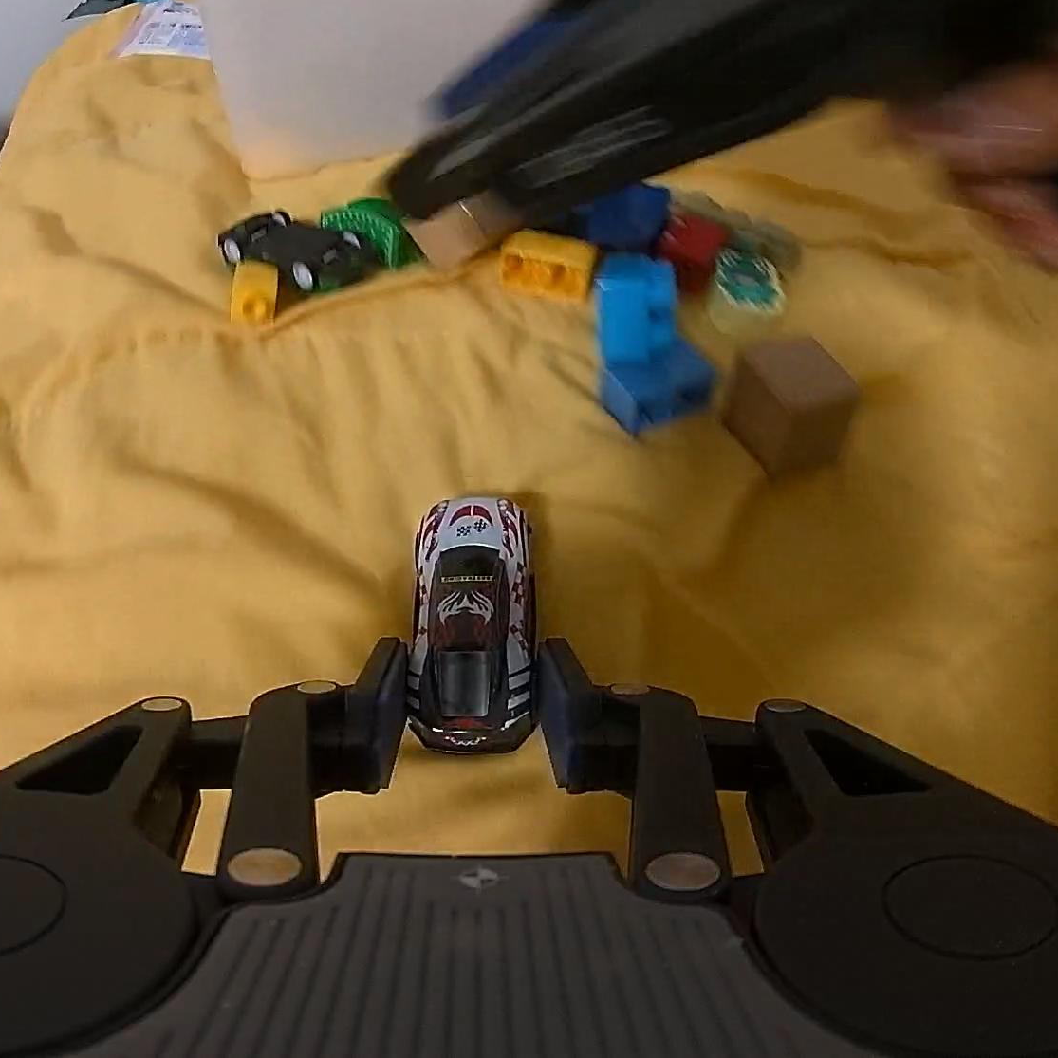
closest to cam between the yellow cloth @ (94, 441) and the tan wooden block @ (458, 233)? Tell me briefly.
The yellow cloth, by the look of it.
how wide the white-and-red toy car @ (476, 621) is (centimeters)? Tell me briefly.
I'd estimate 2.6 cm.
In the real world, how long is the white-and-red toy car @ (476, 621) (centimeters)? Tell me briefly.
It's 5.9 cm long.
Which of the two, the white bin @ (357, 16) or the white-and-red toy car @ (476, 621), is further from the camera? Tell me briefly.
The white bin, I'd say.
